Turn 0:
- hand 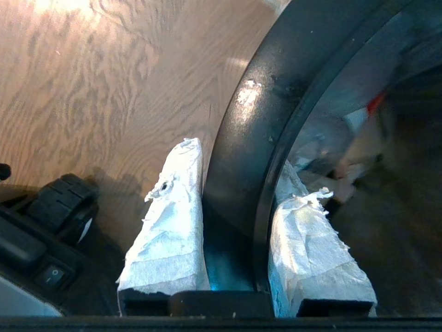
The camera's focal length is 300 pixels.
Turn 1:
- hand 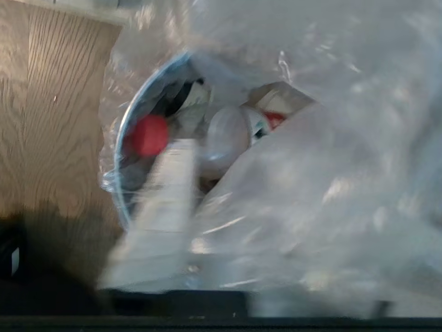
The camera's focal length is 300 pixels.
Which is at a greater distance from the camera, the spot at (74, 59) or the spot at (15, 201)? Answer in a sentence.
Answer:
Of the spot at (74, 59) and the spot at (15, 201), the more distant from the viewpoint is the spot at (15, 201).
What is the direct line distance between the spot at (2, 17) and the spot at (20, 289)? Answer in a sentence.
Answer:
The Euclidean distance from the spot at (2, 17) to the spot at (20, 289) measures 42.5cm.
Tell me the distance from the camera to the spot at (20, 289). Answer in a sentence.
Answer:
Along the camera's viewing axis, the spot at (20, 289) is 41.1cm out.
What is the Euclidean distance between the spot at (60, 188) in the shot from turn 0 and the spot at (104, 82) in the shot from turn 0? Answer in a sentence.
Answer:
Measured in 3D, the distance from the spot at (60, 188) in the shot from turn 0 to the spot at (104, 82) in the shot from turn 0 is 18.4cm.
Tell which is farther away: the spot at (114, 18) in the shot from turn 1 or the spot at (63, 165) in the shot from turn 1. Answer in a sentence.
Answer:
Comparing how far the spot at (114, 18) in the shot from turn 1 and the spot at (63, 165) in the shot from turn 1 are from the camera, the farther is the spot at (63, 165) in the shot from turn 1.
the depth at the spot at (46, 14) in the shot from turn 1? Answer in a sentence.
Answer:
The camera sees the spot at (46, 14) in the shot from turn 1 at a depth of 45.6cm.
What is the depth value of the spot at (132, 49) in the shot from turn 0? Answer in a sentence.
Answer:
The image puts the spot at (132, 49) in the shot from turn 0 at a depth of 45.5cm.
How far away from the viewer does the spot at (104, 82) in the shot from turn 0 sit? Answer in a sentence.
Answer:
Looking through the camera, the spot at (104, 82) in the shot from turn 0 is about 47.5cm away.
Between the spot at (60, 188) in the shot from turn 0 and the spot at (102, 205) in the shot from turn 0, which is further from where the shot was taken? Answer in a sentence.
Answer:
Of the pair the spot at (102, 205) in the shot from turn 0 and the spot at (60, 188) in the shot from turn 0, the one farther out is the spot at (102, 205) in the shot from turn 0.
